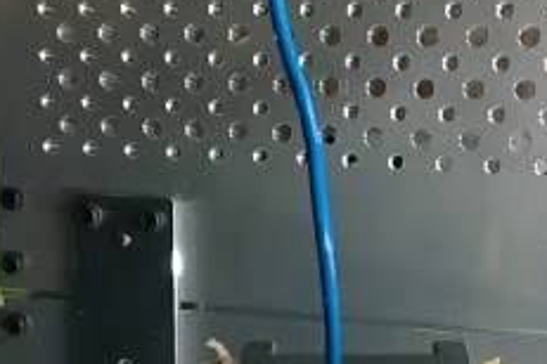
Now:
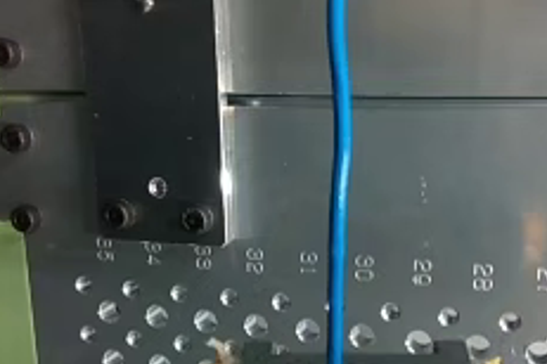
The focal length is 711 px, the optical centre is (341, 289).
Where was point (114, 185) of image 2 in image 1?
[91, 361]
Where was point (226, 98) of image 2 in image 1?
[180, 304]
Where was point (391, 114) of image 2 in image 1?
[297, 323]
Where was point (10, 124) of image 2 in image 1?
[13, 313]
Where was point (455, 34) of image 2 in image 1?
[340, 275]
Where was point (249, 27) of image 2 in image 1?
[198, 259]
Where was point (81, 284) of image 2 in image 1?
out of view
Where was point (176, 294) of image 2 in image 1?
out of view
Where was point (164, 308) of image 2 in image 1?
out of view
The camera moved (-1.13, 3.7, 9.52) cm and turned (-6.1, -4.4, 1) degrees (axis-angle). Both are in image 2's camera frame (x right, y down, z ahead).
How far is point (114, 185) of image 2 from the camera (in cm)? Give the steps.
In image 1: (91, 361)
Lens distortion: small
Corrected for the turn = (91, 361) rotated by (6.1, 4.4, -1) degrees = (153, 288)
Shift in y = 288 - 185 = 103 px
Pixels from centre = 288 - 289 = -1 px
Depth = (focal length * move down - pixels from centre * move ahead) / shift = (711 * 3.7 - (-1) * 9.52) / 103 = (2630.7 - (-9.52)) / 103 = 2640.22 / 103 = 25.6 cm
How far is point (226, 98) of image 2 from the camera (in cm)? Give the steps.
In image 1: (180, 304)
Lens distortion: small
Corrected for the turn = (180, 304) rotated by (6.1, 4.4, -1) degrees = (236, 231)
Shift in y = 231 - 98 = 133 px
Pixels from centre = 231 - 289 = -58 px
Depth = (focal length * move down - pixels from centre * move ahead) / shift = (711 * 3.7 - (-58) * 9.52) / 133 = (2630.7 - (-552.16)) / 133 = 3182.86 / 133 = 23.9 cm
